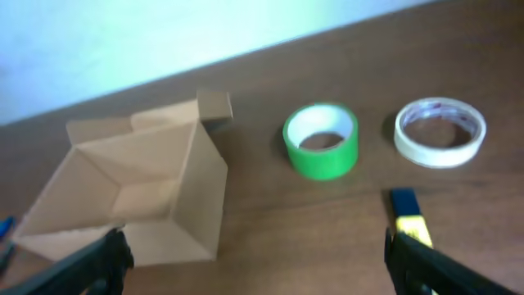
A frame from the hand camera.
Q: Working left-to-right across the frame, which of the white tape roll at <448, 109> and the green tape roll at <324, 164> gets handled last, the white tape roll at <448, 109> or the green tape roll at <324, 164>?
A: The white tape roll.
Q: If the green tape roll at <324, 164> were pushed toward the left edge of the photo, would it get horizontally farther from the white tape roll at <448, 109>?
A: Yes.
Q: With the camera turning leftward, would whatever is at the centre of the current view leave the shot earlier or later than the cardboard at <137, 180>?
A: Earlier.
